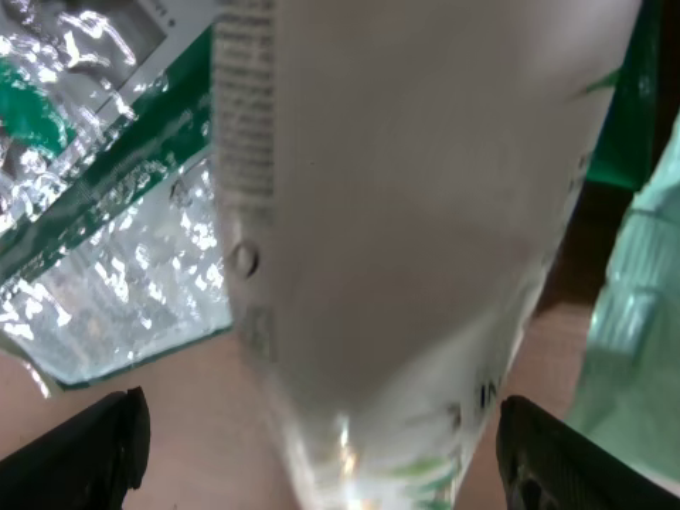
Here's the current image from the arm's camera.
The camera is separated from the point at 216,305 by 14.4 cm.
The camera is separated from the point at 187,148 by 11.6 cm.
The camera is separated from the point at 609,200 by 10.4 cm.
The camera is separated from the point at 655,322 by 8.9 cm.
